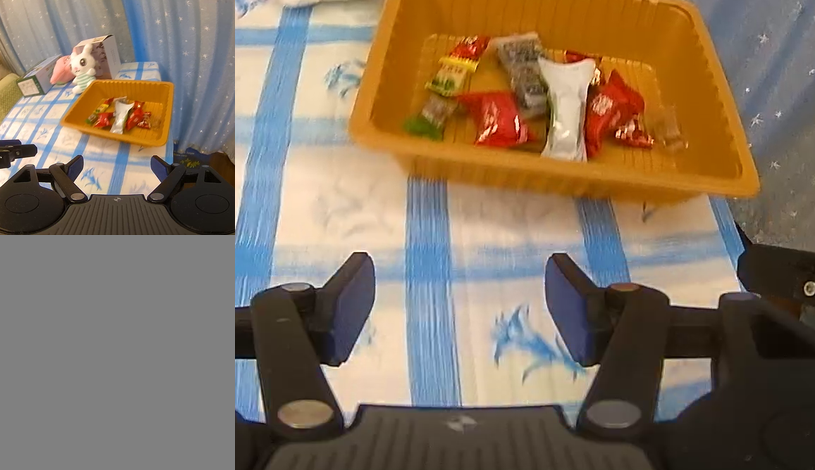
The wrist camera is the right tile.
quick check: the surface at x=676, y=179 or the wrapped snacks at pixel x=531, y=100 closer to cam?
The surface at x=676, y=179.
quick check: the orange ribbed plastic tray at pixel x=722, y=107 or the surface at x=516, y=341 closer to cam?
The surface at x=516, y=341.
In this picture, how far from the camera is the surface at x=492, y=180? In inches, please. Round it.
14 inches.
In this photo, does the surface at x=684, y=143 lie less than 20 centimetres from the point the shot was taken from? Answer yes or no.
No.
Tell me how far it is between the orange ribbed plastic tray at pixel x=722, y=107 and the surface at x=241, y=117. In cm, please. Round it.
37 centimetres.
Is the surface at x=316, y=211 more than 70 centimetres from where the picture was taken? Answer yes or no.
No.
